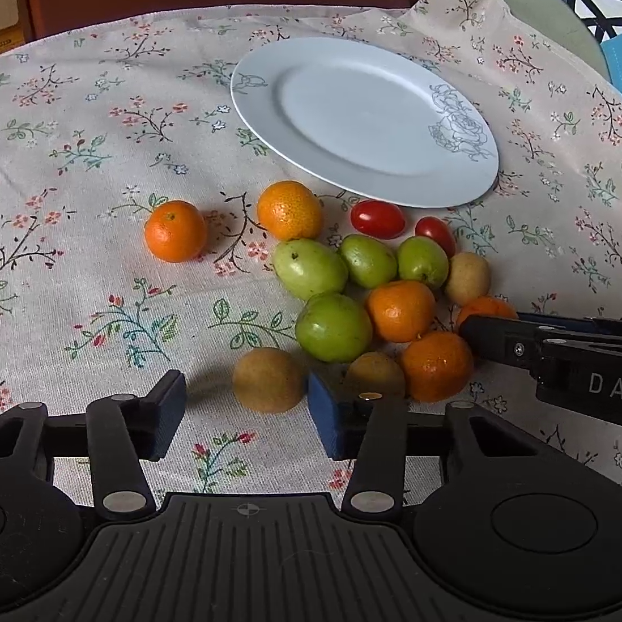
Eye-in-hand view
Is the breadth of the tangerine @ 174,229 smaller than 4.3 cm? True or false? True
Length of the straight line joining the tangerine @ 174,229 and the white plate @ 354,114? Looks like 17 cm.
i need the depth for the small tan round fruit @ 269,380 Estimated at 15 cm.
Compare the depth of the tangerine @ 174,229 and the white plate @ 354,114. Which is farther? The white plate is the farther one.
